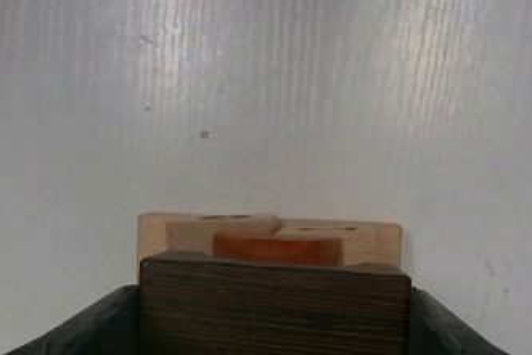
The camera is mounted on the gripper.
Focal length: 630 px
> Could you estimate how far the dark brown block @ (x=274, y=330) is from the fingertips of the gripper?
1.4 centimeters
